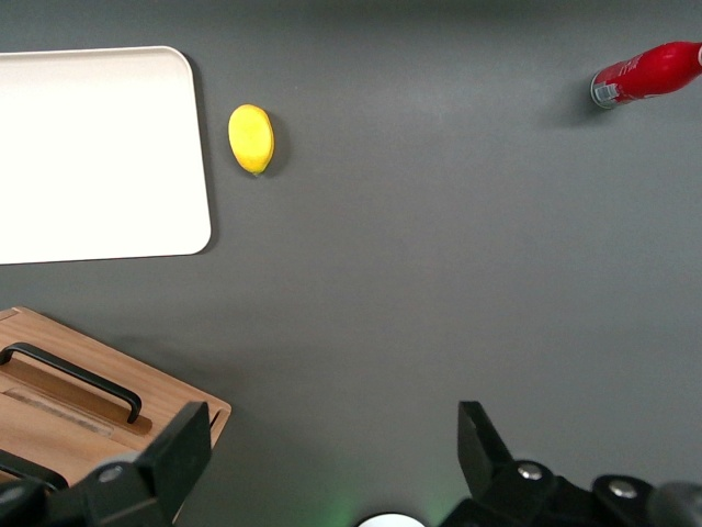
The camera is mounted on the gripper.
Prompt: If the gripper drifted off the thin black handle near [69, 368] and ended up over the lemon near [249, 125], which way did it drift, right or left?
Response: Right

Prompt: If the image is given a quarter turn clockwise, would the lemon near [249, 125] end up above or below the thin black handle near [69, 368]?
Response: Below

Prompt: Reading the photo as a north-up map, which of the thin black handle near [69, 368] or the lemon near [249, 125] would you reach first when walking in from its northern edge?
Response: The lemon

